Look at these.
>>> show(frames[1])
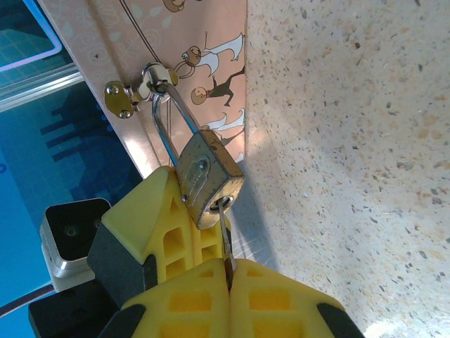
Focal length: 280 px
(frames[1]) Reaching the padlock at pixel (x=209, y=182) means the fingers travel 0.008 meters left, 0.025 meters up and 0.020 meters forward.
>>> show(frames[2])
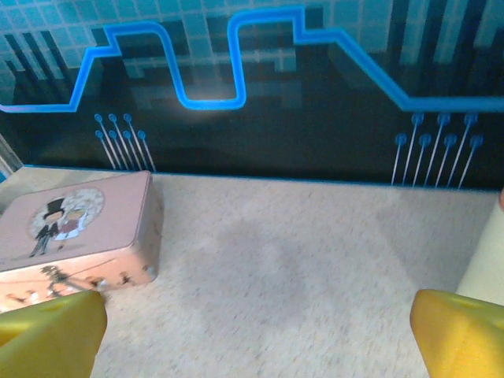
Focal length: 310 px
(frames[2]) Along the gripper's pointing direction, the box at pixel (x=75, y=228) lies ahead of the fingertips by 0.309 meters.
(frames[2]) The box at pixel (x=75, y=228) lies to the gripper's left.
